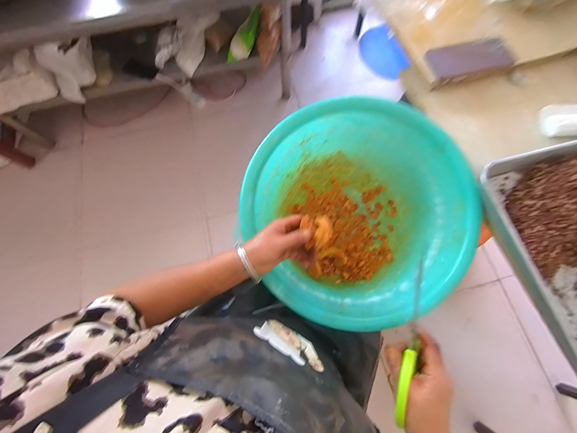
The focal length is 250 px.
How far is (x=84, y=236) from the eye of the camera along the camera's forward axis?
4.330 ft

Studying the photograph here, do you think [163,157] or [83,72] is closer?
[83,72]

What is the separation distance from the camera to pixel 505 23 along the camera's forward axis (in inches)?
19.91

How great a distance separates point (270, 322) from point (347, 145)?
16.81 inches

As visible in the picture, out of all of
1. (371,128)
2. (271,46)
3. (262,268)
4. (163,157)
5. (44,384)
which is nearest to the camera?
(44,384)

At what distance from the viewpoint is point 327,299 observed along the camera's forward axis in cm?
50.1

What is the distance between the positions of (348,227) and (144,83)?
113.4cm

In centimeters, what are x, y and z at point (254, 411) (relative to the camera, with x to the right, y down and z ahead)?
(-3.0, 17.0, 21.9)

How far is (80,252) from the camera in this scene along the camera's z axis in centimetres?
131.3

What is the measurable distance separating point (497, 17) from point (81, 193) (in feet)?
5.888

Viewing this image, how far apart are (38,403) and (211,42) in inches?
49.88

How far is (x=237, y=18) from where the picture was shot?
100.7 cm

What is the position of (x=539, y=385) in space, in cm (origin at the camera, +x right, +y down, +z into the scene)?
(95.9, 64.8, 95.9)

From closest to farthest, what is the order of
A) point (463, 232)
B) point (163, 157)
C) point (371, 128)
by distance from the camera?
point (463, 232)
point (371, 128)
point (163, 157)

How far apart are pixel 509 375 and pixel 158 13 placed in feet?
6.198

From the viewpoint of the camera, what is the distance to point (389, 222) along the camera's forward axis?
611 mm

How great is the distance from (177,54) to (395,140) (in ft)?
3.521

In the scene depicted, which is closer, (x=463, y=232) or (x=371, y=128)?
(x=463, y=232)

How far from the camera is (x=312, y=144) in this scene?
0.567 m

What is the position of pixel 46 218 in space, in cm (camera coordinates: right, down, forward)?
(-129.9, 0.8, 134.5)

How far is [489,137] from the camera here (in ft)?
1.650

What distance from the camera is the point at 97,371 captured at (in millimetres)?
217

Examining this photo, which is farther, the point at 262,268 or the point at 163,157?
the point at 163,157
